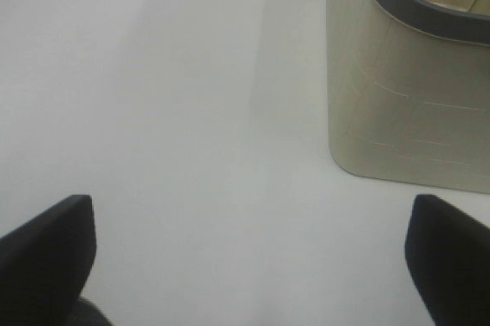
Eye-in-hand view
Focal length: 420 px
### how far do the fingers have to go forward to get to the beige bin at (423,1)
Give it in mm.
155 millimeters

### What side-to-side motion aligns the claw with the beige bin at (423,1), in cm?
right 10.5 centimeters

